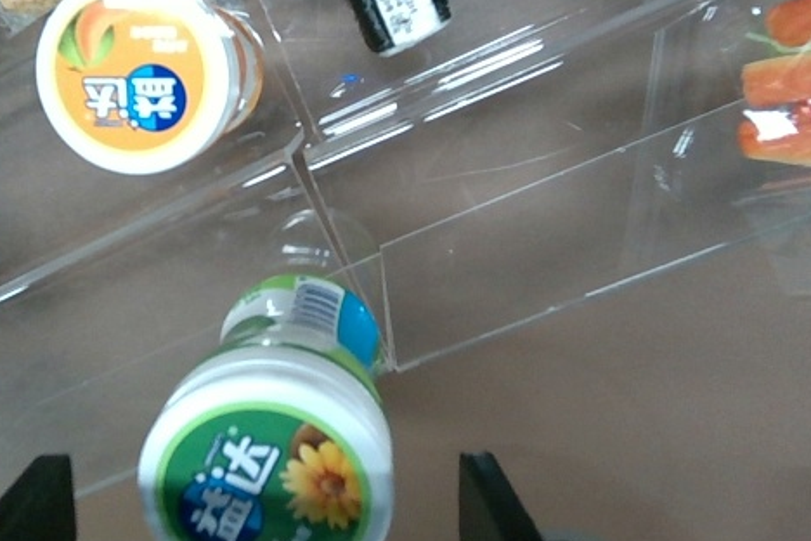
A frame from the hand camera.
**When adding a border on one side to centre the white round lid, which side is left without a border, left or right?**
Right.

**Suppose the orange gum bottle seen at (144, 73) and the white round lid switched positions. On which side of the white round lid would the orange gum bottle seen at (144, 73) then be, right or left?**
Right.

